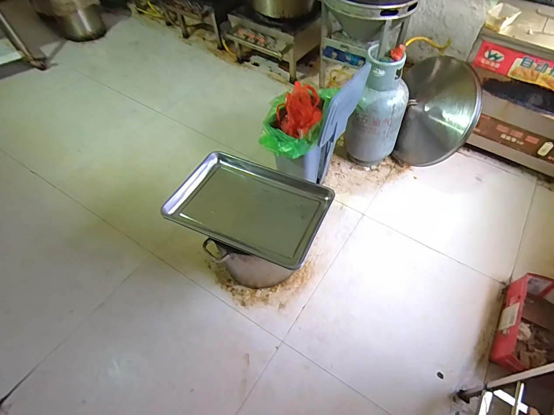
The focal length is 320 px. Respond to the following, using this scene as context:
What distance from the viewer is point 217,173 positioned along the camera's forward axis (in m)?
1.441

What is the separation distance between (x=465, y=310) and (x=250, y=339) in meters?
0.989

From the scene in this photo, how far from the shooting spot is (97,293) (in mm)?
1585

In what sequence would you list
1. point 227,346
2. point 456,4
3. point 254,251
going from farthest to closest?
point 456,4 > point 227,346 > point 254,251

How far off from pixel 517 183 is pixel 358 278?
1198 mm

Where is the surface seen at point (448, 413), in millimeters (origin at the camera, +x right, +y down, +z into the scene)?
(670, 804, 1185)

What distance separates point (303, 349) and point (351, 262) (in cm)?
48.1

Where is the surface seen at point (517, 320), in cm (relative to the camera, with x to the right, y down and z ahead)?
(99.5, 47.0, 122.7)

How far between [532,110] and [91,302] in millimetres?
2410

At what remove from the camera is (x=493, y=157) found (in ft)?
6.168

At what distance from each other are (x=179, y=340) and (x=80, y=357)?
0.392 metres

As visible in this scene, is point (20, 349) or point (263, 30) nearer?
point (20, 349)

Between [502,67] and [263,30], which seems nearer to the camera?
[502,67]

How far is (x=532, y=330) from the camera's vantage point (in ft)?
4.333

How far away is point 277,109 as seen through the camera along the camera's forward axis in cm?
158.2

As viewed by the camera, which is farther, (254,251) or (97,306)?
(97,306)

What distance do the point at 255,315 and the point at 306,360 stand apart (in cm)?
29.9

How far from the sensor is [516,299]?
128.3cm

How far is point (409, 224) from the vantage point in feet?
5.608

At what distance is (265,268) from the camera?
134.0 cm

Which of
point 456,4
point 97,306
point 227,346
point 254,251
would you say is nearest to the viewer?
point 254,251

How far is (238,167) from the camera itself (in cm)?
148.2

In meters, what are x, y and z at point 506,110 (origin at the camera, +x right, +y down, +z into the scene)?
(1.300, -0.552, 1.686)
